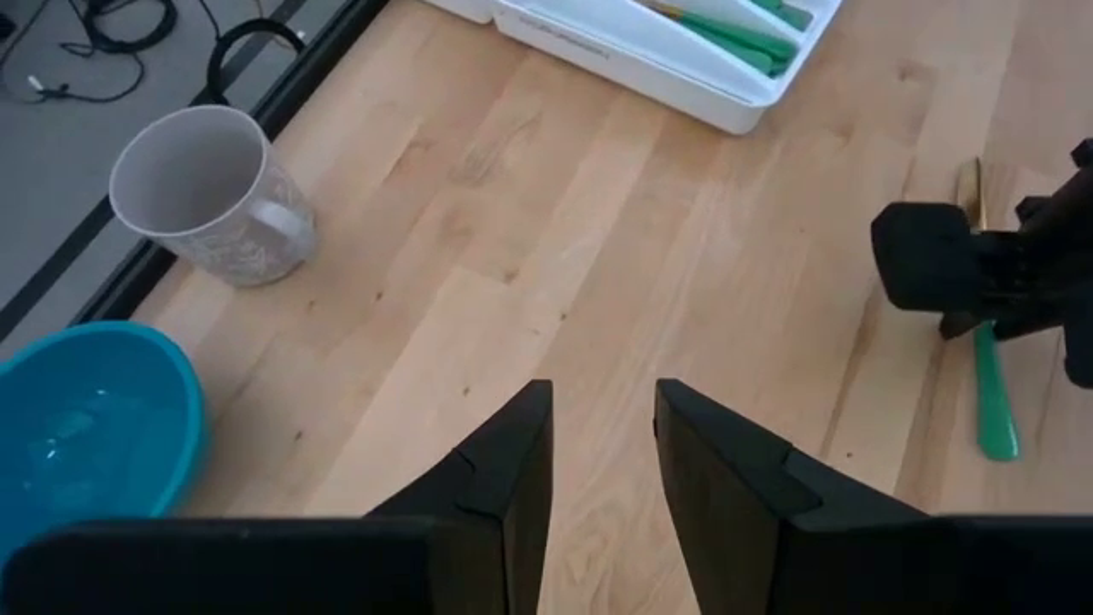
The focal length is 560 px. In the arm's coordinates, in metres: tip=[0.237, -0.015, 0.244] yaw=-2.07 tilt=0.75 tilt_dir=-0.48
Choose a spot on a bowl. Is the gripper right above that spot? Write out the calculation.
Bowl: at (77, 426)
Going straight down, the gripper lands at: (576, 506)
Gap right in the picture ≈ -0.323 m
Gap up in the picture ≈ 0.048 m
Picture right, in the arm's axes = (cos(yaw), sin(yaw)) = (cos(-2.07), sin(-2.07)) = (-0.479, -0.878)
Picture up, in the arm's axes = (-sin(yaw), cos(yaw)) = (0.878, -0.479)
Move = gap right × picture right + gap up × picture up = -0.323 × (-0.479, -0.878) + 0.048 × (0.878, -0.479) = (0.197, 0.261) m
Target = tip + move = (0.237, -0.015) + (0.197, 0.261) = (0.434, 0.246) m
Length of the move = √(0.197² + 0.261²) = 0.327 m
Lined up (within 0.02 m)? 0.327 ≥ 0.02, so no
